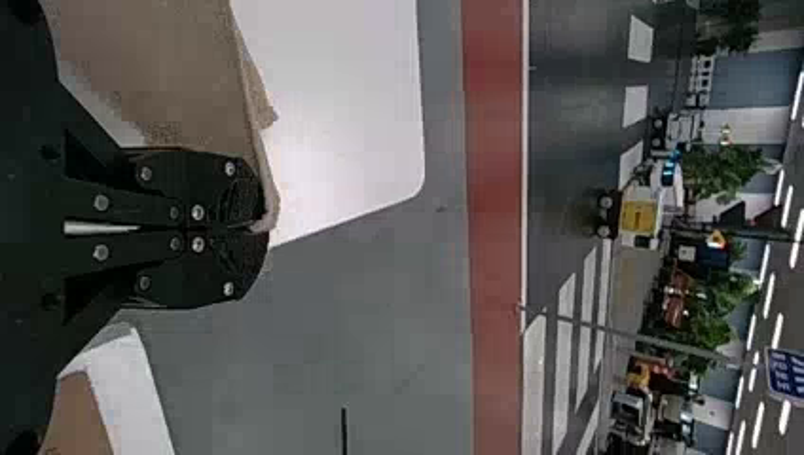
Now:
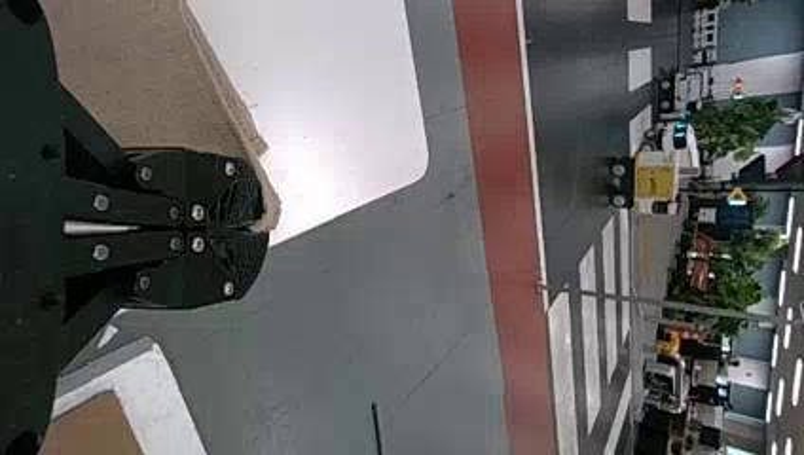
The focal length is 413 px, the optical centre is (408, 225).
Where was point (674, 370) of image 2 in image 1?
[641, 403]
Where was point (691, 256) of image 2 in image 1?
[667, 292]
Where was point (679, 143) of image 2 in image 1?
[666, 180]
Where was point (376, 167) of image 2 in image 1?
[376, 181]
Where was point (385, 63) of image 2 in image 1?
[395, 83]
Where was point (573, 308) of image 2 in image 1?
[549, 332]
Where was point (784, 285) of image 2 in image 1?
[753, 329]
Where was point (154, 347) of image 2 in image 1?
[132, 332]
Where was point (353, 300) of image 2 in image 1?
[335, 304]
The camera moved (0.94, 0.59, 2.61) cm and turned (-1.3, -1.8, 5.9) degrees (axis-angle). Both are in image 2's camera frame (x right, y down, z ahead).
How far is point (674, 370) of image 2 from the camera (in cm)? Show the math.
Match in image 1: (641, 403)
Lens distortion: small
Without the rotation = (641, 403) rotated by (1.3, 1.8, -5.9) degrees = (673, 370)
Parallax in x = 673 - 674 = -1 px, too small to triangulate
Depth by eye: about 677.7 cm
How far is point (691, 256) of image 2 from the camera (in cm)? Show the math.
Match in image 1: (667, 292)
Lens distortion: small
Without the rotation = (667, 292) rotated by (1.3, 1.8, -5.9) degrees = (690, 256)
Parallax in x = 690 - 691 = -1 px, too small to triangulate
Depth by eye: about 1060.3 cm
